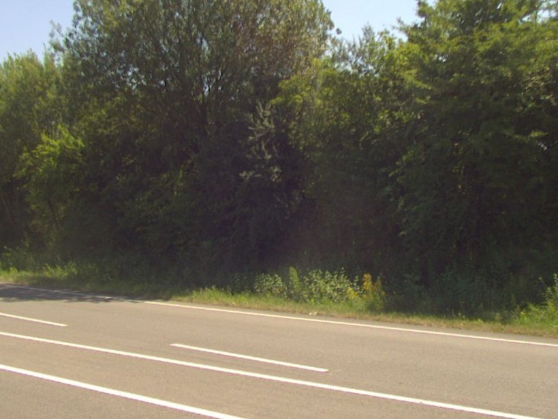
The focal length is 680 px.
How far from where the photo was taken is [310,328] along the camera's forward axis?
462 inches

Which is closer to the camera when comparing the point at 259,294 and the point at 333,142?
the point at 259,294

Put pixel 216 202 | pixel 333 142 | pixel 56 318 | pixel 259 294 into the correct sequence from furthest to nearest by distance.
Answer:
1. pixel 216 202
2. pixel 333 142
3. pixel 259 294
4. pixel 56 318

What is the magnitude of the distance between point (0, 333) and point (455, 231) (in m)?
10.5

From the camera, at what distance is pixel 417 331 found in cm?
1128

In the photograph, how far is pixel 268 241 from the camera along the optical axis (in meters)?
20.6

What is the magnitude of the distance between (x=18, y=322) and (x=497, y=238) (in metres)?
11.3

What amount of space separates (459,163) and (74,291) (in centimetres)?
1193

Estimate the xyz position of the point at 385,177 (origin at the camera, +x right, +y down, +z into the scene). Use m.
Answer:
(2.75, -0.81, 18.01)

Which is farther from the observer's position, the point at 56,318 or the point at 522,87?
the point at 522,87

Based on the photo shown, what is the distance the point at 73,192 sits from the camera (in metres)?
30.9

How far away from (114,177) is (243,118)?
12.1 meters

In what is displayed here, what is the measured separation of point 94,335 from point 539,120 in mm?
10934

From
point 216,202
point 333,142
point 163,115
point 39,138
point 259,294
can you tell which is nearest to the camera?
point 259,294

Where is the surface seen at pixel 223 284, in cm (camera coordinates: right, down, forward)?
(-166, 213, 1989)

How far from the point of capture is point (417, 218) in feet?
53.6

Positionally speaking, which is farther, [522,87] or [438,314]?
[522,87]

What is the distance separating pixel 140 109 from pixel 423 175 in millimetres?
12850

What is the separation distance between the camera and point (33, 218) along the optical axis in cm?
3932

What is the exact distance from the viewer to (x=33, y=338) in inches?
409

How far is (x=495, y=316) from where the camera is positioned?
40.8 feet

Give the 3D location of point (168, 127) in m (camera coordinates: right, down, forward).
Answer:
(-3.87, -2.75, 23.48)

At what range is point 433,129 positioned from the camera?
630 inches
